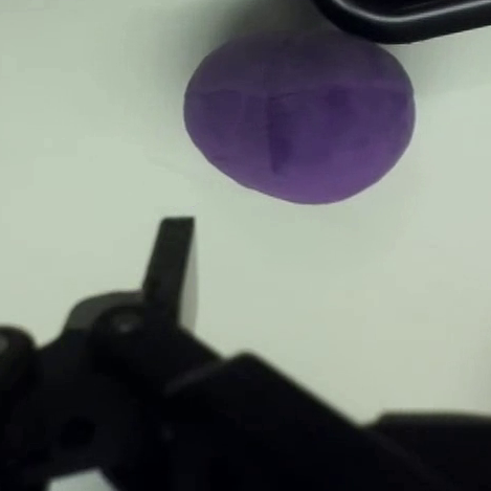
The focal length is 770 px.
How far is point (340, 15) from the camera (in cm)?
28.3
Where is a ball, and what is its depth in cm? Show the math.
Position in the image: (299, 116)
Edge pixels: (185, 128), (414, 106)
Apparent size = sqrt((414 - 185)**2 + (128 - 106)**2) = 230 px
Actual size ~ 8.2 cm
Depth = focal length * actual size / apparent size = 770 * 8.2 / 230 = 27.5 cm
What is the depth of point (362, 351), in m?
0.370
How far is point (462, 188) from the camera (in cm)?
33.8
